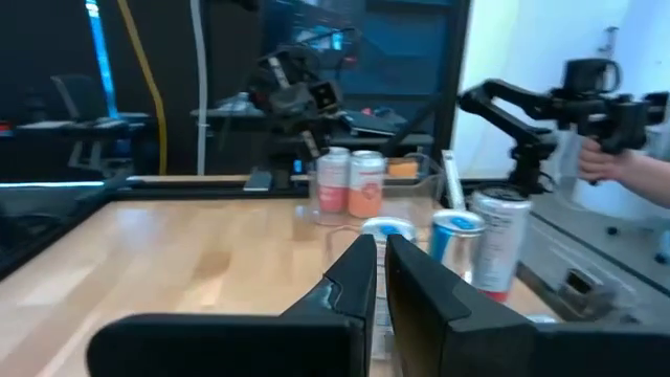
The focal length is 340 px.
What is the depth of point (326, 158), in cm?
67.9
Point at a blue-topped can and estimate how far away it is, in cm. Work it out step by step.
Position in the image: (459, 225)
Opposite edges: (430, 236), (475, 248)
Apparent size = √((475 - 430)² + (248 - 236)²) = 47 px
Real size ≈ 4.5 cm
Depth = focal length × real size / apparent size = 340 × 4.5 / 47 = 32.6 cm
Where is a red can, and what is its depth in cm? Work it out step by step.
Position in the image: (338, 158)
Opposite edges: (333, 147), (333, 212)
Apparent size = 212 - 147 = 65 px
Real size ≈ 13.3 cm
Depth = focal length × real size / apparent size = 340 × 13.3 / 65 = 69.6 cm
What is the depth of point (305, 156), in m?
0.578
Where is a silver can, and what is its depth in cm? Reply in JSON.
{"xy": [380, 226], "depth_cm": 33.3}
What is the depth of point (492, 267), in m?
0.377
